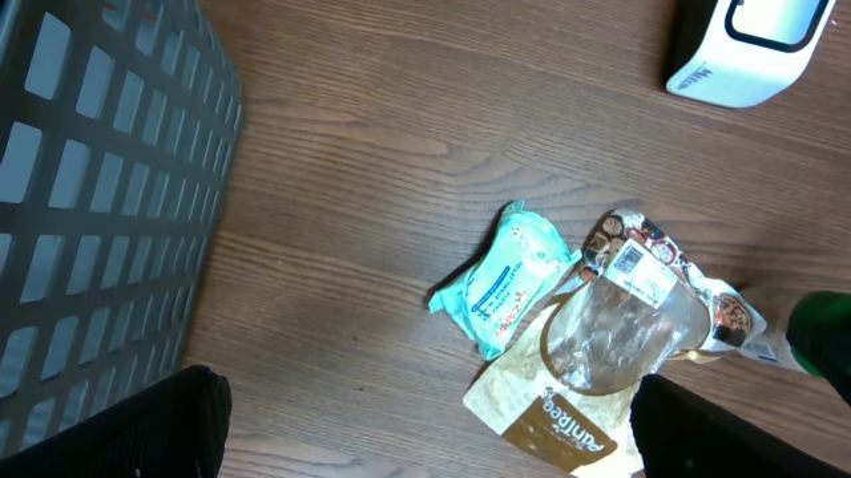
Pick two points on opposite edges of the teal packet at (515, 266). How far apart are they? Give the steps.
Real size ~ 11.7 cm
Edge pixels: (463, 330), (551, 223)
Size in the image = sqrt((551 - 463)**2 + (330 - 223)**2) = 139 px
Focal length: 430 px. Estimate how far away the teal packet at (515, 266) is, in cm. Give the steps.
Depth = focal length * real size / size in the image = 430 * 11.7 / 139 = 36.2 cm
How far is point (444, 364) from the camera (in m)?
0.382
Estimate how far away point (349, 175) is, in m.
0.381
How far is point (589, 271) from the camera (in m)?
0.376
